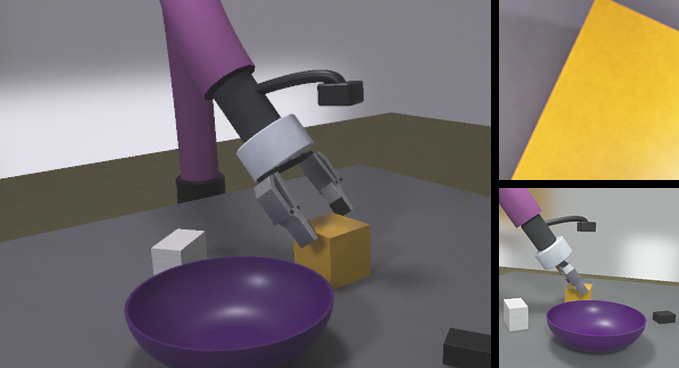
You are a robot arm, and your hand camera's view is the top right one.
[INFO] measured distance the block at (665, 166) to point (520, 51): 8.1 centimetres
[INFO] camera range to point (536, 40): 19.9 centimetres
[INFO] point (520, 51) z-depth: 19.9 centimetres
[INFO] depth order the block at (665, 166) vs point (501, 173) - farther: point (501, 173)
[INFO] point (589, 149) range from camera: 13.4 centimetres
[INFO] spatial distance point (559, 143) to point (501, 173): 6.8 centimetres
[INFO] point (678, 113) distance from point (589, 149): 2.0 centimetres
